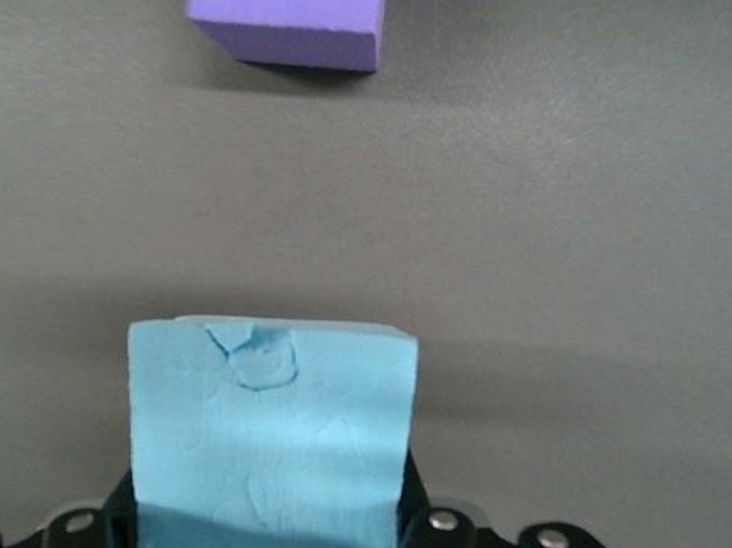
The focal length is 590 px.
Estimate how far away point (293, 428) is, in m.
0.114
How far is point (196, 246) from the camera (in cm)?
25.5
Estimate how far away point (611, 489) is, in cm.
24.5
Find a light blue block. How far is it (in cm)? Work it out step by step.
Position in the image: (271, 425)
Endpoints: (133, 459), (401, 474)
Size in pixels = √((401 - 133)² + (474 - 459)²) = 268 px
Actual size ≈ 5.4 cm
Distance = focal length × actual size / size in pixels = 590 × 5.4 / 268 = 11.9 cm
